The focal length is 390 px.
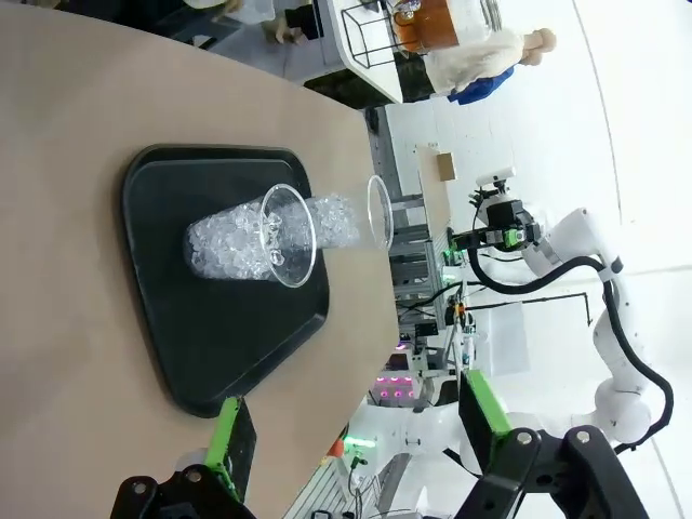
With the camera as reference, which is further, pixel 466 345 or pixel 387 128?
pixel 387 128

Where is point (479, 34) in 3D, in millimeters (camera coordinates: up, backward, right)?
(558, -793, 313)

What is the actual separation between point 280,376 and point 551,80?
12.834 ft

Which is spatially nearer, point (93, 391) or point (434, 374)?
point (93, 391)

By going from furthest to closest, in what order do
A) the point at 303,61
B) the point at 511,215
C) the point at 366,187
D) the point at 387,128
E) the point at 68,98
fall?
the point at 387,128, the point at 303,61, the point at 511,215, the point at 366,187, the point at 68,98

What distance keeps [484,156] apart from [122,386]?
3.926 m

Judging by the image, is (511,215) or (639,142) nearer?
(511,215)

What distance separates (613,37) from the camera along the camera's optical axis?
2.731m

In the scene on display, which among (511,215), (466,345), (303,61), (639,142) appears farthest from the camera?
(639,142)

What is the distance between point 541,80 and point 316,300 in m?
3.758

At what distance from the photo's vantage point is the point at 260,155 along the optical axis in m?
0.480

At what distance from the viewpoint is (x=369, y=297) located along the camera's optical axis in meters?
0.825

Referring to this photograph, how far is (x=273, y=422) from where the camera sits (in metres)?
0.466

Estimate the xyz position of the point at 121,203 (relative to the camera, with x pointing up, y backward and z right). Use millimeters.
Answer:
(51, -283, -188)

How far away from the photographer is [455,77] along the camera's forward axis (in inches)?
78.16

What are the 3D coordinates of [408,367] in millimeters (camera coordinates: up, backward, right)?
(-722, -2717, 417)

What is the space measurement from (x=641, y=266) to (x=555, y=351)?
4.329ft

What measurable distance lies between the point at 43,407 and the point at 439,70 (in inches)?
88.63

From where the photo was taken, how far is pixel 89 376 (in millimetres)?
246

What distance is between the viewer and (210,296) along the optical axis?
390 mm

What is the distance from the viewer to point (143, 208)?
31.6 centimetres

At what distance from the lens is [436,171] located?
264.8 cm

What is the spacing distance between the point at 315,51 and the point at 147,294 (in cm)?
250.9
